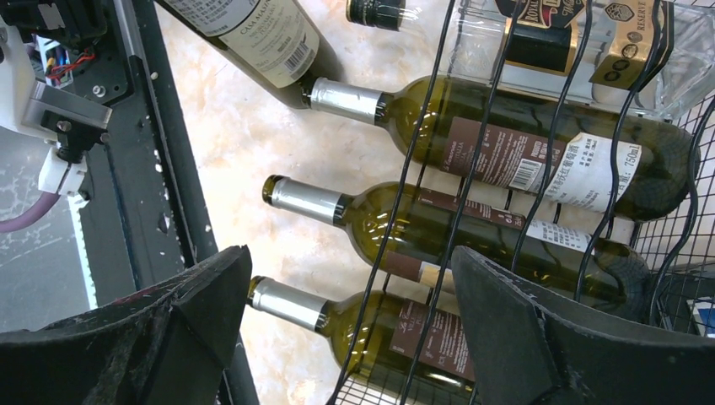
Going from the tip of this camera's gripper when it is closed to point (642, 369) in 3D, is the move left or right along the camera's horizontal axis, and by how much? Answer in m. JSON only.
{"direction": "right", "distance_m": 0.044}

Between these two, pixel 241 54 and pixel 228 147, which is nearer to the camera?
pixel 241 54

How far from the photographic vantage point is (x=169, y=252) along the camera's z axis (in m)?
0.398

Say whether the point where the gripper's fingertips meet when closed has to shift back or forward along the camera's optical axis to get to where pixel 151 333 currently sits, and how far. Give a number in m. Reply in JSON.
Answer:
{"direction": "back", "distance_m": 0.071}

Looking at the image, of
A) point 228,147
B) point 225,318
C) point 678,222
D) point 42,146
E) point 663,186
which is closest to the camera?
point 225,318

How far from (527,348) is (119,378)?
8.5 cm

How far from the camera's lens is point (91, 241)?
0.415m

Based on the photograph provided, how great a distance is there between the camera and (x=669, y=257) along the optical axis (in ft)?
0.680

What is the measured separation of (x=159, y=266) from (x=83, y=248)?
10.1 centimetres

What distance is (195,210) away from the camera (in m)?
0.405

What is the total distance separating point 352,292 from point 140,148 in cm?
29.6

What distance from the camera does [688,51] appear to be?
9.75 inches

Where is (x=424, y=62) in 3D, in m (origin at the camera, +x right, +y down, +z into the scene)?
(0.066, -0.142, 0.361)

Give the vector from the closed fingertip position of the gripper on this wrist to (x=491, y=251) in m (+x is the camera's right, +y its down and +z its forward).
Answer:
(0.098, 0.012, 0.107)

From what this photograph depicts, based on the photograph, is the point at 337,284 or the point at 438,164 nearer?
the point at 438,164

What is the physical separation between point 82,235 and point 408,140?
1.285 ft

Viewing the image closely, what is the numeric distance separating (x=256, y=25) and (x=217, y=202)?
7.97 inches

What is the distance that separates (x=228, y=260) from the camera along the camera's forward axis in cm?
12.5

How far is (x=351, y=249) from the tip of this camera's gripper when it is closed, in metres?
0.211

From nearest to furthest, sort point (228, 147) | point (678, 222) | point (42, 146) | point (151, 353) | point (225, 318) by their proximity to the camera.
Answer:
point (151, 353) < point (225, 318) < point (678, 222) < point (228, 147) < point (42, 146)

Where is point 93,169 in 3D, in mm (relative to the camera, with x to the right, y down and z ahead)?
(-310, -42, 423)

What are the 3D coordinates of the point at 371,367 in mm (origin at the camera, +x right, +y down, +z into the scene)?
(10, 122, 274)

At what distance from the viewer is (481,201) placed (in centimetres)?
33.3

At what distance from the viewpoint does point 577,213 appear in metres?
0.314

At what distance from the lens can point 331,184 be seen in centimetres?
36.9

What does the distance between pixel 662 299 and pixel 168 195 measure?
46.1cm

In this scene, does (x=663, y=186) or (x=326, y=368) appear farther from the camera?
(x=326, y=368)
